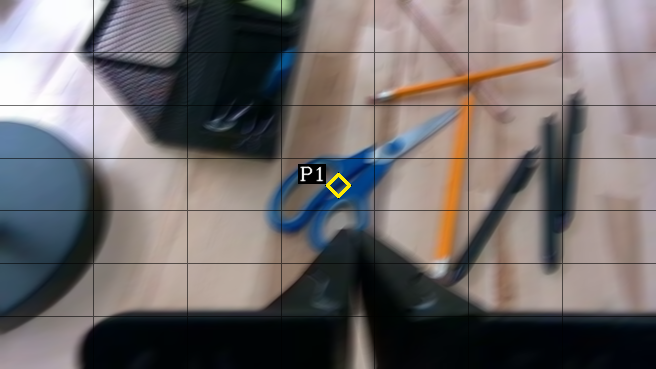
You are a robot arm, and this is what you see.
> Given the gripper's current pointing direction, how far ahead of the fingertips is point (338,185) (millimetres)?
around 150 mm
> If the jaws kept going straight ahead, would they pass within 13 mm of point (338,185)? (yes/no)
no
